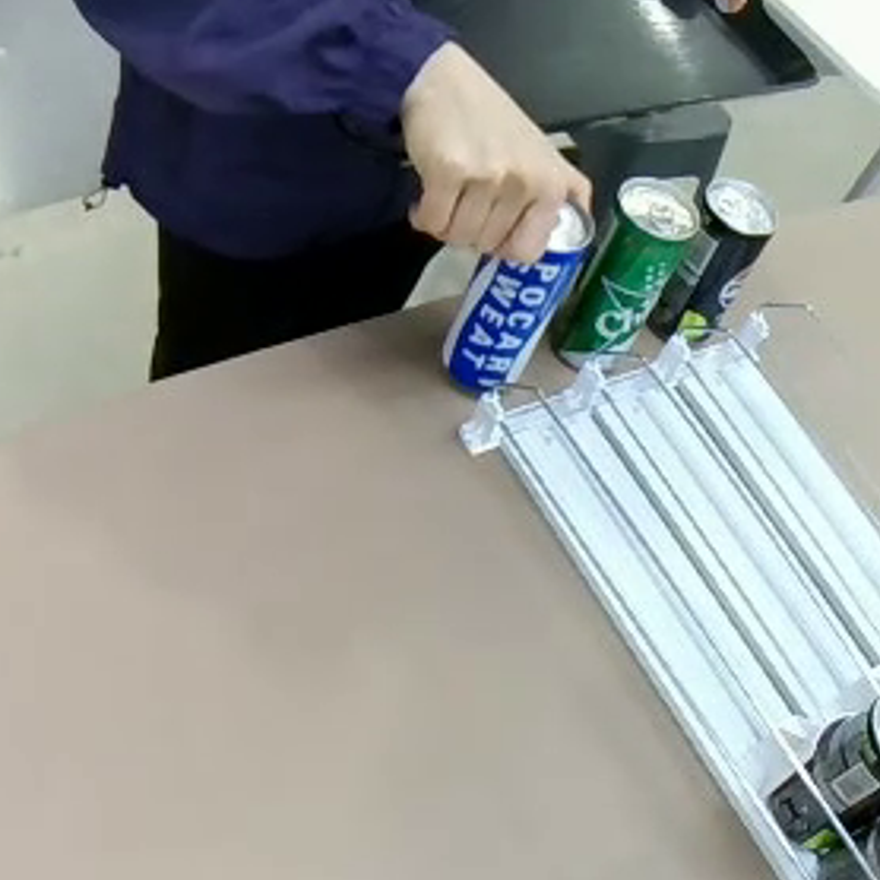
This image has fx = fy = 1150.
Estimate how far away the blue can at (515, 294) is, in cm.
65.9
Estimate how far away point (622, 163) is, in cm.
170.3
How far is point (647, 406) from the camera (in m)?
0.737
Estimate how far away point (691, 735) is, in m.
0.636
